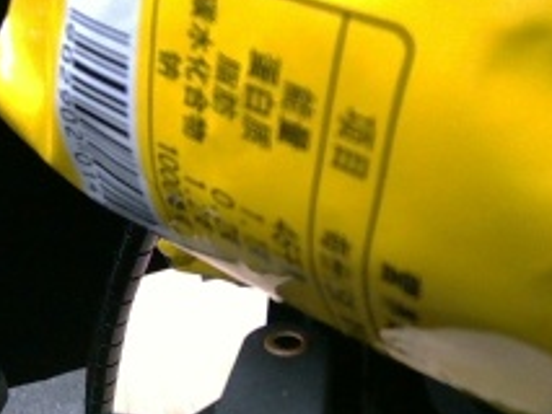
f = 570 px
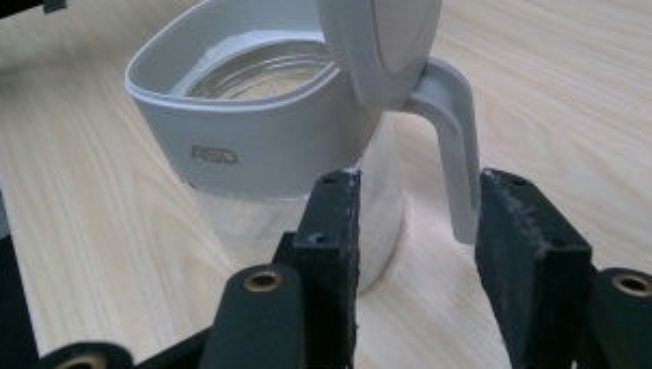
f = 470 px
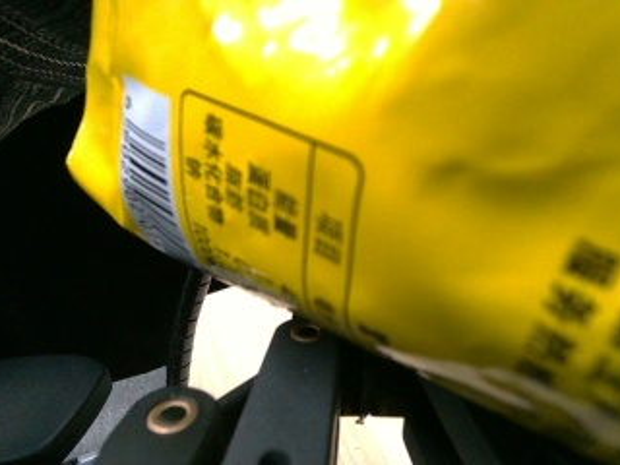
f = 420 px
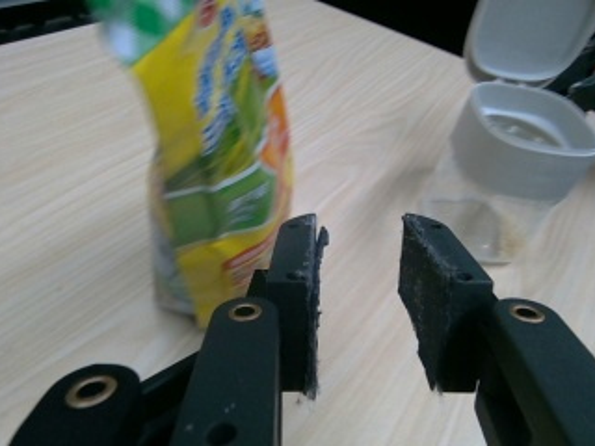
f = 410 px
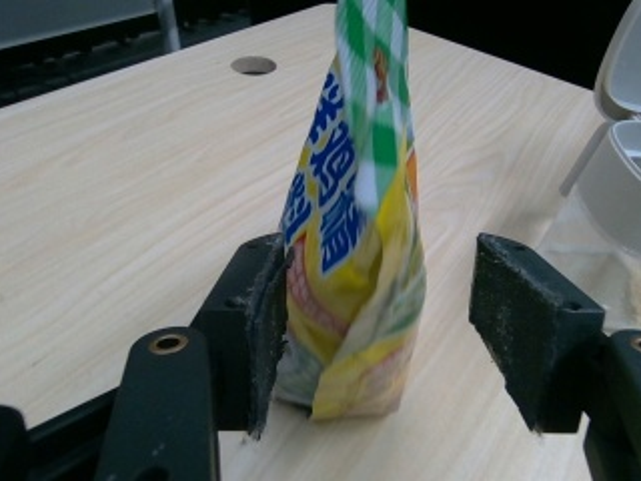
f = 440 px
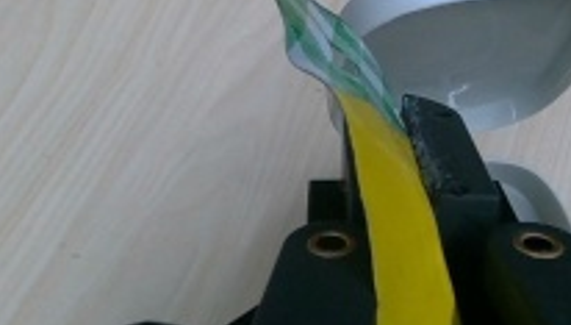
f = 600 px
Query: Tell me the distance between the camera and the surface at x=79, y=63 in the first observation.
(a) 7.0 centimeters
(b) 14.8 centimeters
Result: (a) 7.0 centimeters
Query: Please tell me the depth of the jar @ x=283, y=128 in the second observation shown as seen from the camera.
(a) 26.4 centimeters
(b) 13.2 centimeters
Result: (b) 13.2 centimeters
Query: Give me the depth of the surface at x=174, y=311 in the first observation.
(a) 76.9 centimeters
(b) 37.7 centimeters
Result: (b) 37.7 centimeters
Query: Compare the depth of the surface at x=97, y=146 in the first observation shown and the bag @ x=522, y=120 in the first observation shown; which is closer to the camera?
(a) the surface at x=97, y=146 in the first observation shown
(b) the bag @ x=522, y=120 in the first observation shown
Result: (b) the bag @ x=522, y=120 in the first observation shown
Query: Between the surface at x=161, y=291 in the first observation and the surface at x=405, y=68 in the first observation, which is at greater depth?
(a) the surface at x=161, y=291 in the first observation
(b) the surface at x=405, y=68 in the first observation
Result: (a) the surface at x=161, y=291 in the first observation
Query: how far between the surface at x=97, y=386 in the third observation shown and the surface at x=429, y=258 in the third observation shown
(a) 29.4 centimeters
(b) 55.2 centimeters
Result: (a) 29.4 centimeters
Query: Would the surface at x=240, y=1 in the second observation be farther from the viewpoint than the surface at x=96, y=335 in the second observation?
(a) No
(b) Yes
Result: (a) No
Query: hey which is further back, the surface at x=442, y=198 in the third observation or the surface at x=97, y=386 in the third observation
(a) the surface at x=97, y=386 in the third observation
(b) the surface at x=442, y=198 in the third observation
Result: (a) the surface at x=97, y=386 in the third observation
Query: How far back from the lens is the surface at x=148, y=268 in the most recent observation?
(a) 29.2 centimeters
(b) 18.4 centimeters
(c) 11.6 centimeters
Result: (a) 29.2 centimeters
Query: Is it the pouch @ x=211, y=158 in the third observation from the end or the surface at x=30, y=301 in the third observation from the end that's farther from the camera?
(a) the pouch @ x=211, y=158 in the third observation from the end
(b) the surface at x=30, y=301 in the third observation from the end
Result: (b) the surface at x=30, y=301 in the third observation from the end
